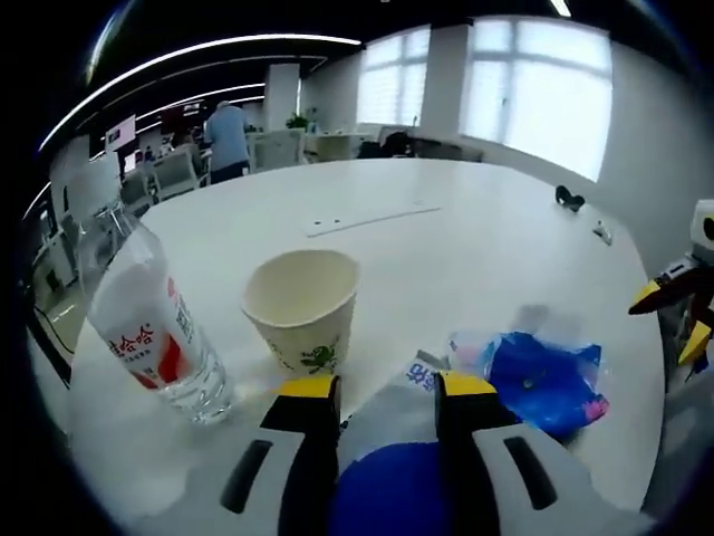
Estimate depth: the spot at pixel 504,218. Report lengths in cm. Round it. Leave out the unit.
49
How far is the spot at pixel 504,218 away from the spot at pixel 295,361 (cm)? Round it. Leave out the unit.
54
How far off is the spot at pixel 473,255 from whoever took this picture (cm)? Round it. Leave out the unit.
34
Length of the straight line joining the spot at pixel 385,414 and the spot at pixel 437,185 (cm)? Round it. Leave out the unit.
65
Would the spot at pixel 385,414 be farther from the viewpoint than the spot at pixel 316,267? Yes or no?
no
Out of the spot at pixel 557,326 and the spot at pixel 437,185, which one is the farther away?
spot at pixel 437,185
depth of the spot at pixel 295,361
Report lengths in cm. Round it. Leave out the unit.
13
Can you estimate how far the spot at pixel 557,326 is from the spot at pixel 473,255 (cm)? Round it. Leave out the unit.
16
